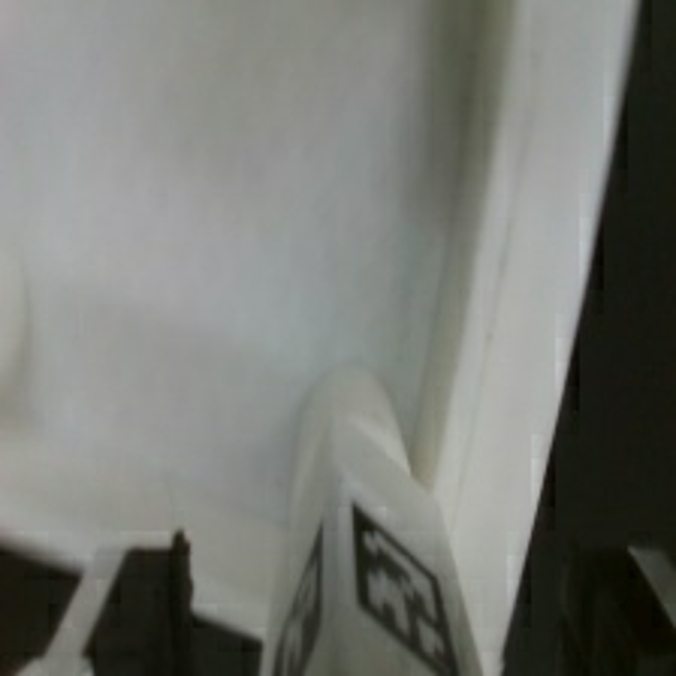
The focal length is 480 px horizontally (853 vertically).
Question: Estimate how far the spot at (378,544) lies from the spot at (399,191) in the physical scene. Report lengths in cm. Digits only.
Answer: 7.7

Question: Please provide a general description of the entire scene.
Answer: A white, post-like part bearing black-and-white square markers extends up from the bottom edge towards a large, pale panel with a raised rim. Dark gripper parts are visible at the lower left and lower right, and the area beyond the panel is nearly black. The image is somewhat blurred.

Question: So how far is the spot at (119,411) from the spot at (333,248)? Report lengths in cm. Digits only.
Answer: 7.1

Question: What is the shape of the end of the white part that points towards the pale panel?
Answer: The end is rounded.

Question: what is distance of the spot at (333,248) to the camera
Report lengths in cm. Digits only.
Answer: 14.2

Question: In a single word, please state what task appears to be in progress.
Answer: Assembly

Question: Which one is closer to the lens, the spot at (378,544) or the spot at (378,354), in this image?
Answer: spot at (378,544)

